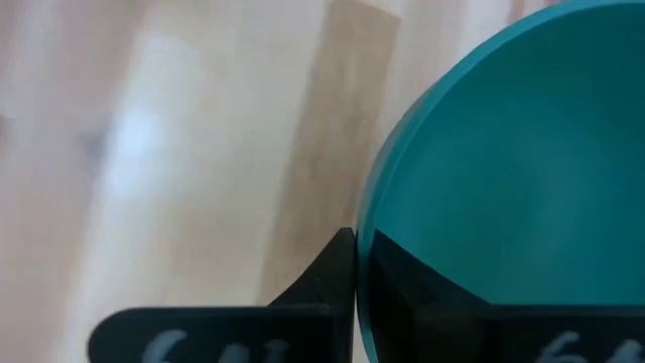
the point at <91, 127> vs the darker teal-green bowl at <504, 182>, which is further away point at <91, 127>
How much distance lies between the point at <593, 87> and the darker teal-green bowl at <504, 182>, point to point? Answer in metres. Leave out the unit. 0.04
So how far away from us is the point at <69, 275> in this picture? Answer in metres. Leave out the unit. 0.16
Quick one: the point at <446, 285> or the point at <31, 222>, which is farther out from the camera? point at <31, 222>
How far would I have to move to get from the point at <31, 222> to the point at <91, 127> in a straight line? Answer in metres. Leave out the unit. 0.05
